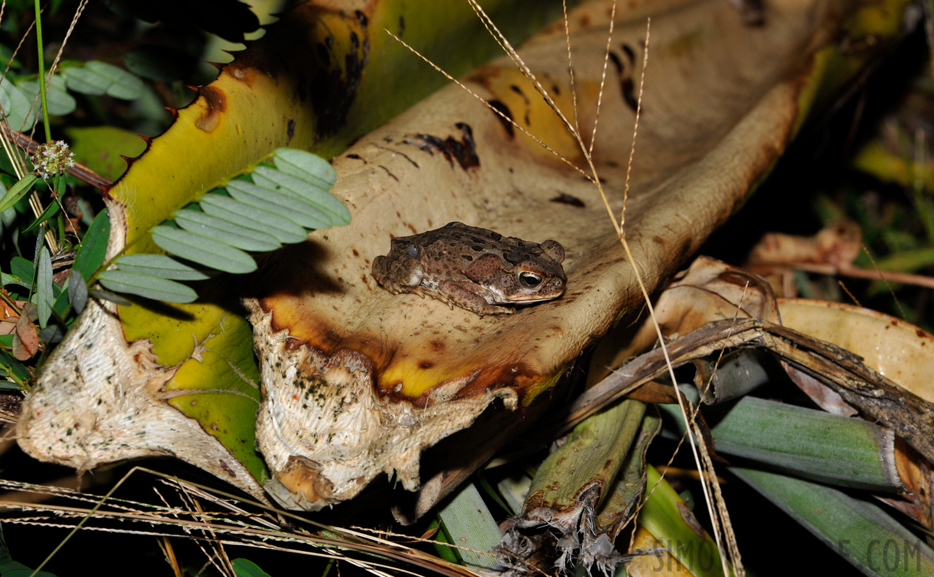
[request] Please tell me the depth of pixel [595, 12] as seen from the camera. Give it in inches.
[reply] 14.0 in
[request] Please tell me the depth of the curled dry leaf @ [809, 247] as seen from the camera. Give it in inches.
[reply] 15.1 in
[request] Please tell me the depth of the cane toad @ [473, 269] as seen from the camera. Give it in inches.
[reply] 8.4 in
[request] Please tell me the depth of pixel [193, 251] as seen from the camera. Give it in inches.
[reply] 6.6 in
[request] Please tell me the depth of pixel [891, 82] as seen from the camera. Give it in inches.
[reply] 19.3 in
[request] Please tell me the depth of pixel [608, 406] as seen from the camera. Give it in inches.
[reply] 8.8 in
